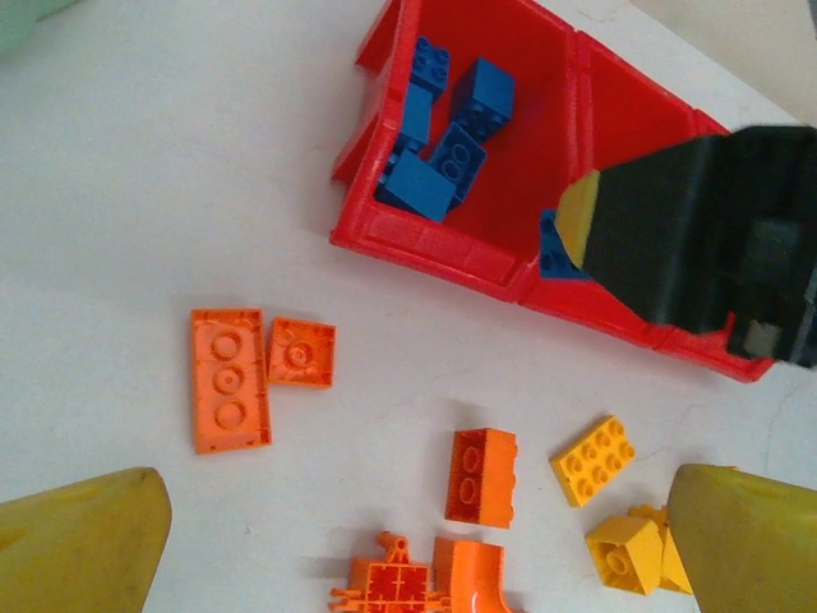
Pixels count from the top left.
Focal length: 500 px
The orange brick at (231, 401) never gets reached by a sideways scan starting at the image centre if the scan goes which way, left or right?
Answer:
Right
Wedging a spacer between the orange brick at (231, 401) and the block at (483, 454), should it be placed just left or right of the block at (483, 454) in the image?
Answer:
Left
